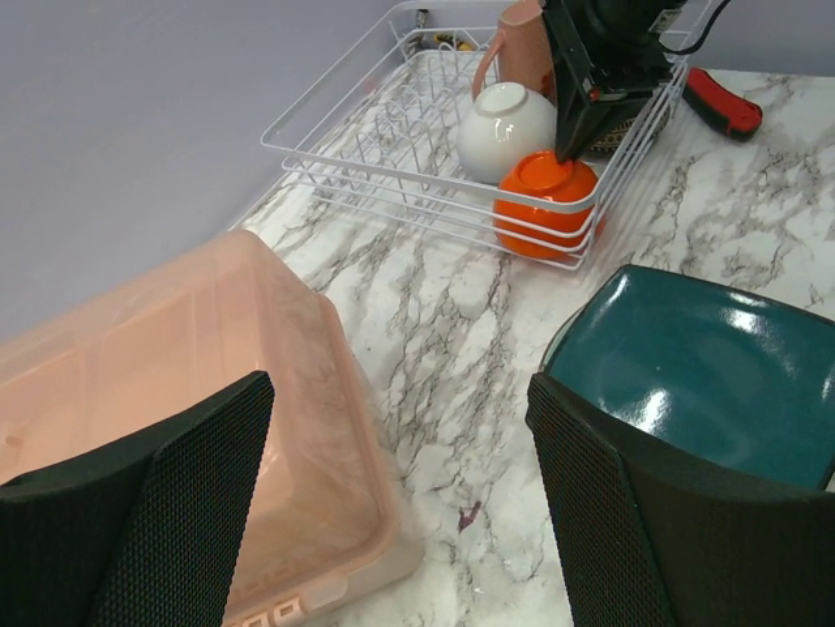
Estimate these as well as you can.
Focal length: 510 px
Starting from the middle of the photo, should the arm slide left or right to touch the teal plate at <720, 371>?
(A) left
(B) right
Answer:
B
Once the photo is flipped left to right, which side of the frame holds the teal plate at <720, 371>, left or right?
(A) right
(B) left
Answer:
B
